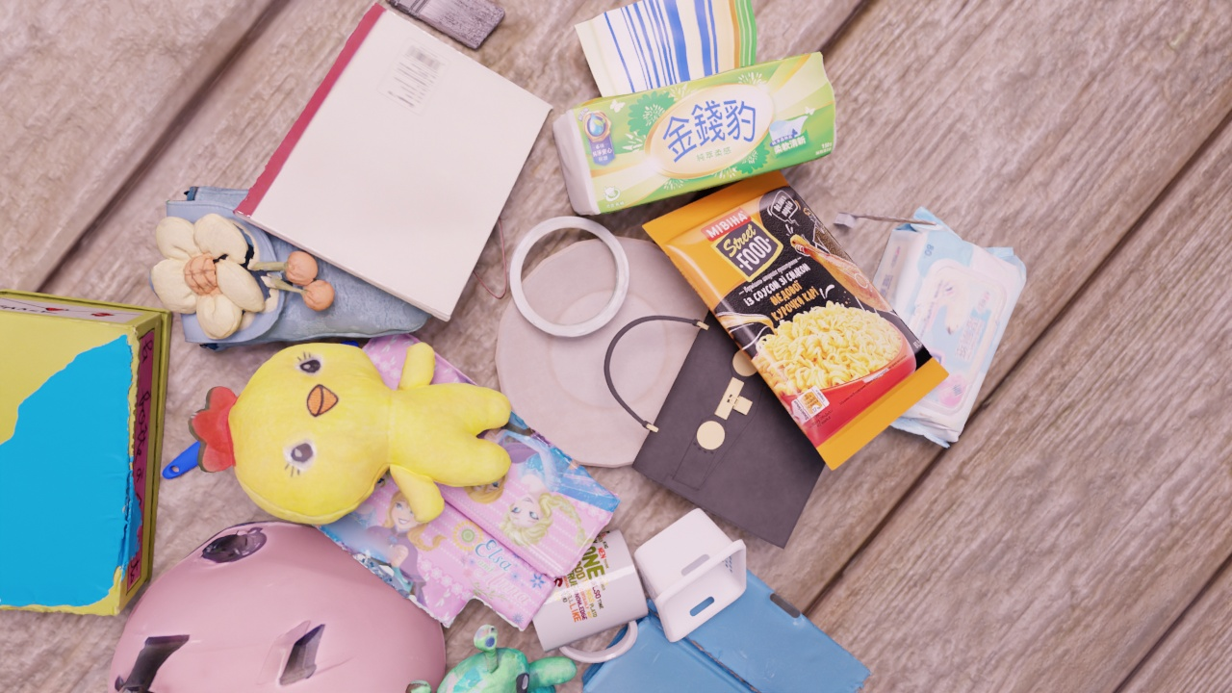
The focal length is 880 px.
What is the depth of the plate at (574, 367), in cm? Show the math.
Edge pixels: (649, 241), (549, 441)
Real span ≈ 18.4 cm
Apparent span = sqrt((649 - 549)^2 + (441 - 241)^2) = 224 px
Distance from the camera = focal length * real span / apparent span = 880 * 18.4 / 224 = 72.3 cm
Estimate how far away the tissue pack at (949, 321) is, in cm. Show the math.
Edge pixels: (973, 243), (896, 429)
Real span ≈ 17.1 cm
Apparent span = sqrt((973 - 896)^2 + (429 - 243)^2) = 201 px
Distance from the camera = focal length * real span / apparent span = 880 * 17.1 / 201 = 74.9 cm
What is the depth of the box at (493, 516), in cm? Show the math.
Edge pixels: (362, 347), (602, 528)
Real span ≈ 22.9 cm
Apparent span = sqrt((602 - 362)^2 + (528 - 347)^2) = 301 px
Distance from the camera = focal length * real span / apparent span = 880 * 22.9 / 301 = 67.0 cm
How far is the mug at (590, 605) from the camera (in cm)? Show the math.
Edge pixels: (622, 534), (544, 651)
Real span ≈ 11.6 cm
Apparent span = sqrt((622 - 544)^2 + (651 - 534)^2) = 141 px
Distance from the camera = focal length * real span / apparent span = 880 * 11.6 / 141 = 72.4 cm
